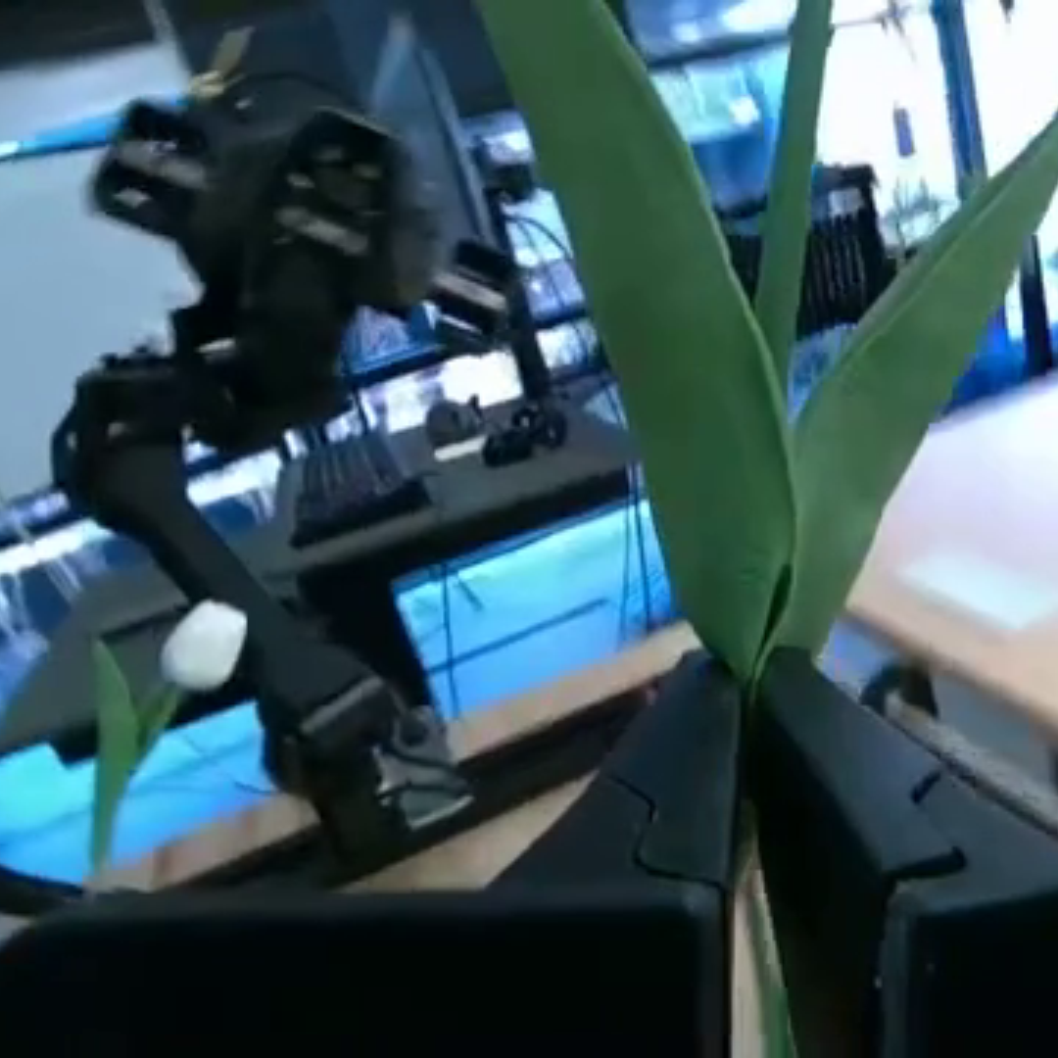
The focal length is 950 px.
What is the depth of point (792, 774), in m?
0.08
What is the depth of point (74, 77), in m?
2.85
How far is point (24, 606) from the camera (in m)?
2.91
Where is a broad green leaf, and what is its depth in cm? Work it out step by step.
Pixel: (877, 398)
Edge pixels: (850, 339), (951, 392)
Size in the image = sqrt((951 - 850)^2 + (392 - 339)^2) = 114 px
Actual size ≈ 1.4 cm
Distance = focal length * actual size / size in the image = 950 * 1.4 / 114 = 11.7 cm
